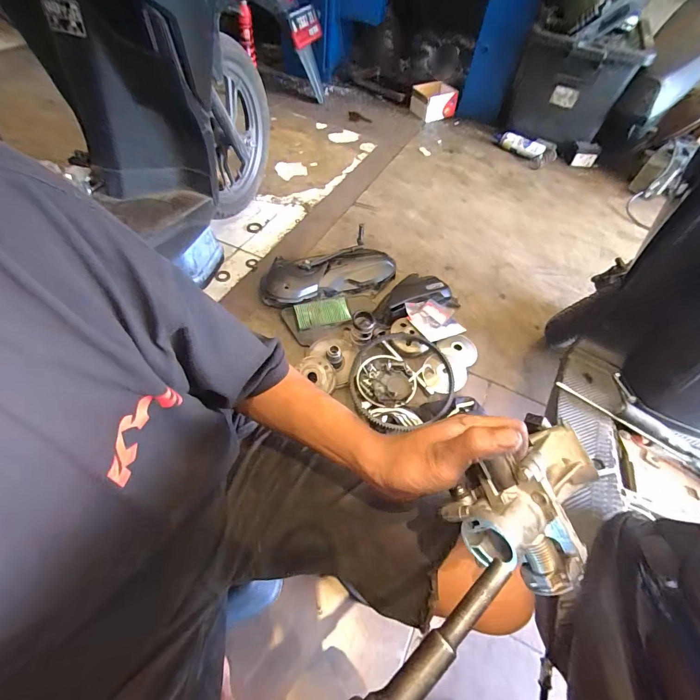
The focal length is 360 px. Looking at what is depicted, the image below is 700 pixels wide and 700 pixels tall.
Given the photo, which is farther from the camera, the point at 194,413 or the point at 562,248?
the point at 562,248

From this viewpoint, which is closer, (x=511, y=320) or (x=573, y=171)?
(x=511, y=320)

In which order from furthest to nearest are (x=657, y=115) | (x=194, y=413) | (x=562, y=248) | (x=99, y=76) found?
(x=657, y=115) → (x=562, y=248) → (x=99, y=76) → (x=194, y=413)

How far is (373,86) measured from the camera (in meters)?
2.070

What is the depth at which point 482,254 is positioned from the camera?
1354mm

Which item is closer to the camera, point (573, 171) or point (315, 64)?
point (573, 171)

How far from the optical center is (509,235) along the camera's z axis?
1430 millimetres

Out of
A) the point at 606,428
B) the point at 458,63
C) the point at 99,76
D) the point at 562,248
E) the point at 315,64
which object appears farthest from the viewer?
the point at 458,63

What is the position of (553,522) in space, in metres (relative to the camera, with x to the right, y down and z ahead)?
(0.138, 0.117, 0.247)

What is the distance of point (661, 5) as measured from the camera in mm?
1715

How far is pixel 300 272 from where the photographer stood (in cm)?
111.0

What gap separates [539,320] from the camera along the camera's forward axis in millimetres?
1163

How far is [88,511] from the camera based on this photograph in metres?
0.211

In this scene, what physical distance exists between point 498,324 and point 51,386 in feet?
3.713

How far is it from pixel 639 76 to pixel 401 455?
2.088 meters

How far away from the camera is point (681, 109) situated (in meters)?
1.958

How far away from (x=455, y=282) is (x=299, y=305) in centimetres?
53.8

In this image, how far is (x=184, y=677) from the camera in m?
0.387

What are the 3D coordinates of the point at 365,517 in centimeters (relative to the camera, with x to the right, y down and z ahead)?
(1.7, 18.7, 40.7)

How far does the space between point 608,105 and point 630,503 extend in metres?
1.877

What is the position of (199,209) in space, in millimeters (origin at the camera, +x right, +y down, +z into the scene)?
(-393, -366, 949)

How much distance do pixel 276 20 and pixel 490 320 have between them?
1897 millimetres

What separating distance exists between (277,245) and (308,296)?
13.91 inches
